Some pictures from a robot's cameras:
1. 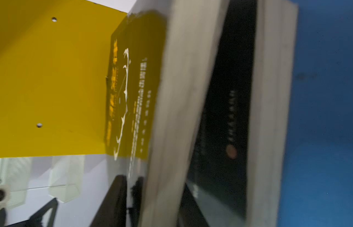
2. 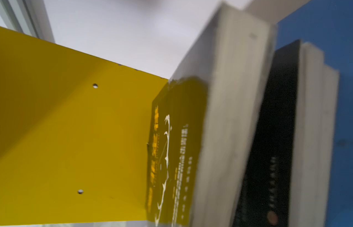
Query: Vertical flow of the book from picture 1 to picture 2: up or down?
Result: down
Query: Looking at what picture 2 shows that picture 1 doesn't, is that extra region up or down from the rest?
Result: up
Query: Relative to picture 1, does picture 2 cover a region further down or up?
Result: up
